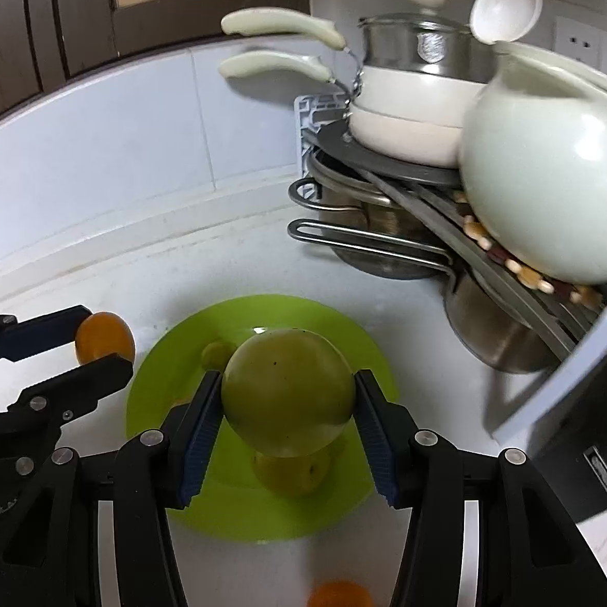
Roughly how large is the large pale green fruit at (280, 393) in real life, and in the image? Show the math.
Physical size ≈ 4.4 cm
Edges: (221, 393), (354, 393)
Size in pixels = 354 - 221 = 133 px
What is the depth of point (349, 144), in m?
0.300
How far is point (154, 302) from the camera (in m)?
0.342
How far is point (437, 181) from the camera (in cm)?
23.1
